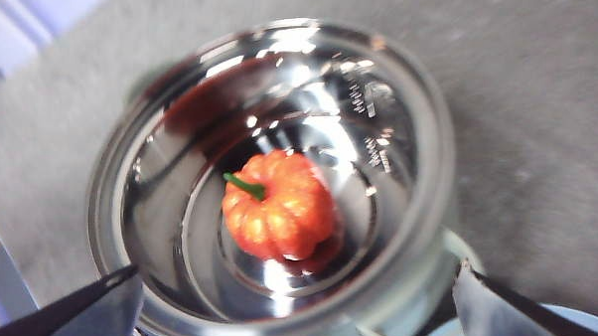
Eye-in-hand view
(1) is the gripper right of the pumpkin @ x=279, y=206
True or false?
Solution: true
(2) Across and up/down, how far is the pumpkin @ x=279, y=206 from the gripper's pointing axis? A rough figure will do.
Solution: Move the gripper 1 cm left and 4 cm down.
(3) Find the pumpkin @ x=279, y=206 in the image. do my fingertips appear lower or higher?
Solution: The fingertips are lower in the image.
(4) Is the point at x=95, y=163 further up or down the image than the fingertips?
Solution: In the image, the point at x=95, y=163 appears further up.
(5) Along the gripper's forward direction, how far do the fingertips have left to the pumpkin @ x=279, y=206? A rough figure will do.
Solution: 16 cm from the fingertips.
